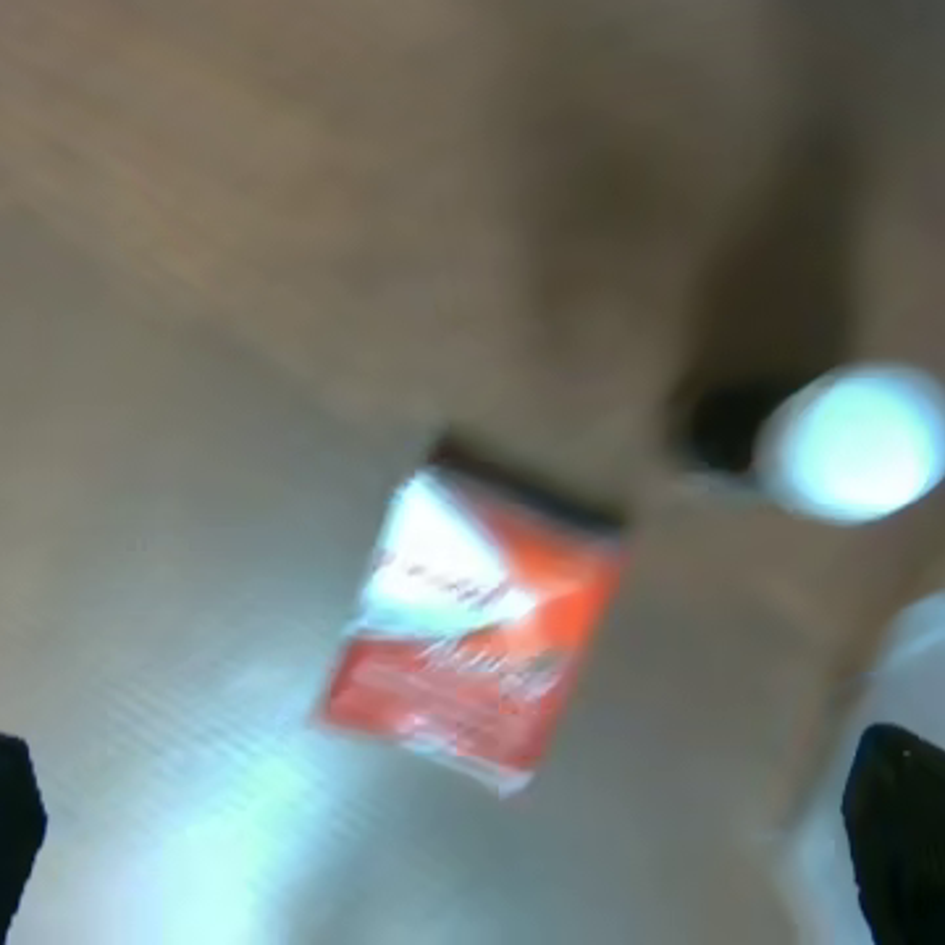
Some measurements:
[request] If image x increased to the left instead, would the x of the red packet at (494, 576) minus the x of the white cap at (862, 437) be negative or positive?
A) positive
B) negative
[reply] A) positive
[request] Pushed sideways the short way to the frame's border, which border does the white cap at (862, 437) hit, right or left?
A) left
B) right
[reply] B) right
[request] In a depth map where nearer surfaces are rendered brighter, which of the red packet at (494, 576) or the white cap at (862, 437) would appear darker?
A) the red packet
B) the white cap
[reply] A) the red packet
